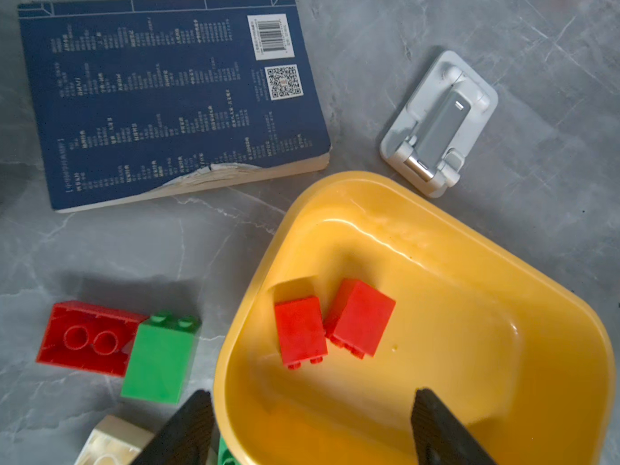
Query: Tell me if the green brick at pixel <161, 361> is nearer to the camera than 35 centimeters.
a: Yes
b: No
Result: a: Yes
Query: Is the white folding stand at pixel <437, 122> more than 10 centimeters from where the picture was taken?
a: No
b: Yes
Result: b: Yes
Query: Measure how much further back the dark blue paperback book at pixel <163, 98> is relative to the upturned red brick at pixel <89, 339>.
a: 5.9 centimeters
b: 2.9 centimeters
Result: b: 2.9 centimeters
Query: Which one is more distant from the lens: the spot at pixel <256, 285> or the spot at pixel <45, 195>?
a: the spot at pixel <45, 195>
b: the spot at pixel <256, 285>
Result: a: the spot at pixel <45, 195>
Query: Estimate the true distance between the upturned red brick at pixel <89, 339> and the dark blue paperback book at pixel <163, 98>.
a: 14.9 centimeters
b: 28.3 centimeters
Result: a: 14.9 centimeters
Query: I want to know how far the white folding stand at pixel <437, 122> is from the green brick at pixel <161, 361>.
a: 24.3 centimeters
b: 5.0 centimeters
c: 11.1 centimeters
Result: a: 24.3 centimeters
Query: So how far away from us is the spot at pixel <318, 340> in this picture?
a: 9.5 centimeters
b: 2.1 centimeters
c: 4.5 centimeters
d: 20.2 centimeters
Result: d: 20.2 centimeters
